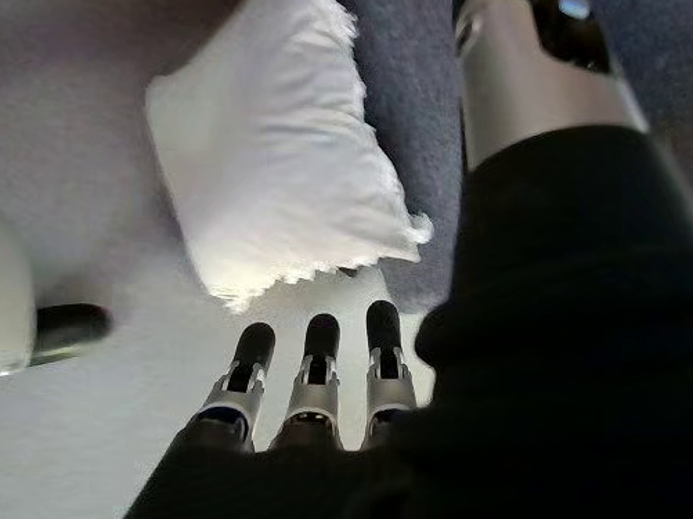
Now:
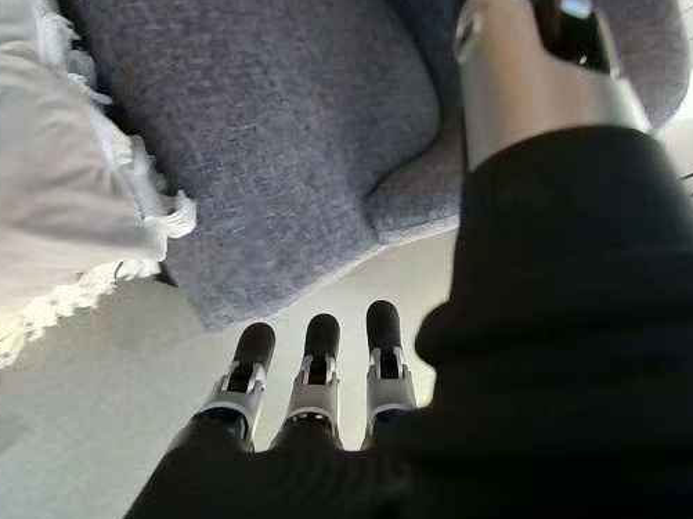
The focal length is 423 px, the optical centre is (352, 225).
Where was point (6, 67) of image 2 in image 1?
[339, 121]
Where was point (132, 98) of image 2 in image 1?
[395, 143]
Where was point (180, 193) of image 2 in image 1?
[424, 214]
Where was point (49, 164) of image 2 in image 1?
[359, 188]
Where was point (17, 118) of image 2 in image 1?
[344, 156]
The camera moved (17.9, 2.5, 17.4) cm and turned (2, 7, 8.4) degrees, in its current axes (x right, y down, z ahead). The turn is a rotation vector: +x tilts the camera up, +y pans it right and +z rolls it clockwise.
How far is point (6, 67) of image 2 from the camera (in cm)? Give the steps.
Same point in image 1: (339, 121)
Lens distortion: small
Without the rotation = (339, 121) rotated by (-2, -7, -8.4) degrees = (273, 142)
Shift in x = 273 - 6 = 267 px
Pixels from centre = 273 - 352 = -79 px
Depth = (focal length * move right - pixels from centre * move ahead) / shift = (423 * 17.9 - (-79) * 17.4) / 267 = (7571.7 - (-1374.6)) / 267 = 8946.3 / 267 = 33.5 cm
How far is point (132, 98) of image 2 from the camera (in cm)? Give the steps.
Same point in image 1: (395, 143)
Lens distortion: small
Without the rotation = (395, 143) rotated by (-2, -7, -8.4) degrees = (332, 157)
Shift in x = 332 - 132 = 200 px
Pixels from centre = 332 - 352 = -20 px
Depth = (focal length * move right - pixels from centre * move ahead) / shift = (423 * 17.9 - (-20) * 17.4) / 200 = (7571.7 - (-348)) / 200 = 7919.7 / 200 = 39.6 cm
